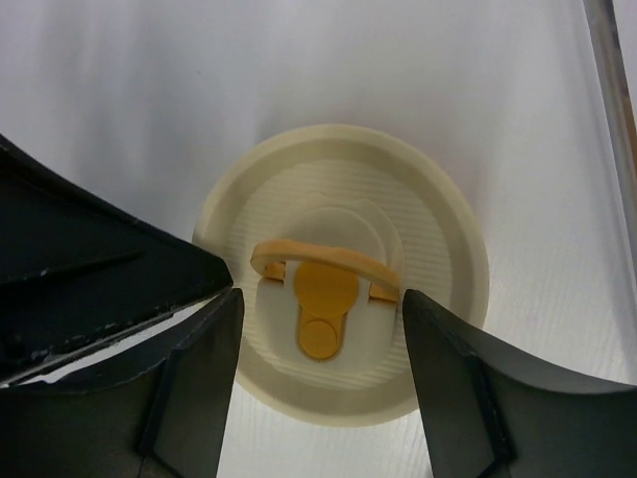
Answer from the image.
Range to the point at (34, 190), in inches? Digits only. 5.0
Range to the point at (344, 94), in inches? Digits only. 8.4
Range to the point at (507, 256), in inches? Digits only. 7.8
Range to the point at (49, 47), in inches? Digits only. 10.0
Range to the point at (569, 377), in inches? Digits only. 2.8
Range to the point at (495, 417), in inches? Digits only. 2.7
